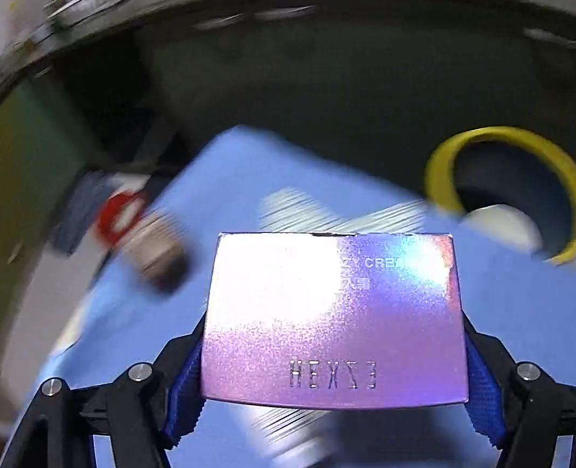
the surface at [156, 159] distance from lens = 140.8 cm
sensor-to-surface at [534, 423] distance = 5.0 cm
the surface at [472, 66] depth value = 62.2 cm
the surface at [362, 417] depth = 23.2 cm
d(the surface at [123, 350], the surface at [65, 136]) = 167.6 cm
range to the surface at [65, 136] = 144.7 cm
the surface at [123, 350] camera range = 29.9 cm
